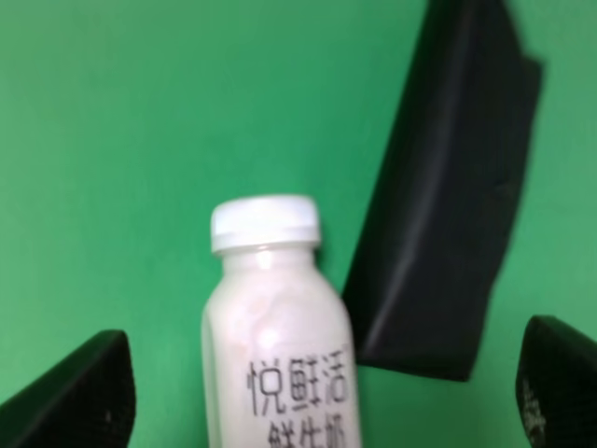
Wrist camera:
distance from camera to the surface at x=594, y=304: 20.1cm
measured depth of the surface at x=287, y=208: 15.0cm
